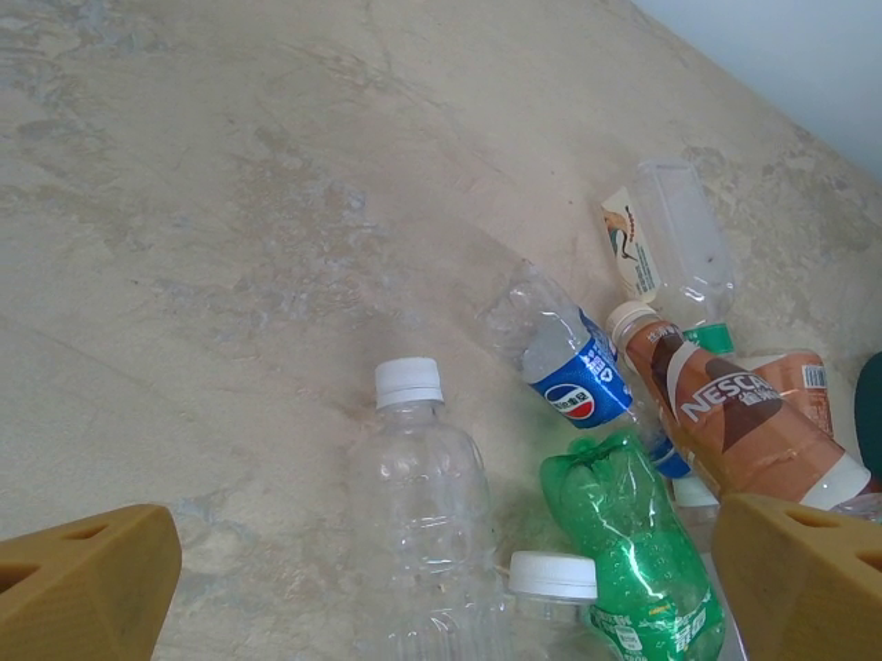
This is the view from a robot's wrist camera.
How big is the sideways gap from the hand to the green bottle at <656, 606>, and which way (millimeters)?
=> Right by 101 mm.
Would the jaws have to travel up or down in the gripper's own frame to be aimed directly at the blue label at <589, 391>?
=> Down.
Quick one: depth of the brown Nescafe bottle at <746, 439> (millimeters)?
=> Approx. 244 mm.
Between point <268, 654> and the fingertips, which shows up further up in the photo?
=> The fingertips.
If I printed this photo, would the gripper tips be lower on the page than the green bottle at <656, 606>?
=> No.
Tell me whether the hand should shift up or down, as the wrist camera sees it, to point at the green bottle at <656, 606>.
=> Down.
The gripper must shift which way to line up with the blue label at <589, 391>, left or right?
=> Right.
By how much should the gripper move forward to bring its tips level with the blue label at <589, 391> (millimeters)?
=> Approx. 168 mm.
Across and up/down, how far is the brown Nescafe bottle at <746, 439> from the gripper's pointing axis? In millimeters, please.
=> Right by 141 mm, down by 82 mm.
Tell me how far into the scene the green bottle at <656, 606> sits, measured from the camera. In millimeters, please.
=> Approx. 247 mm.
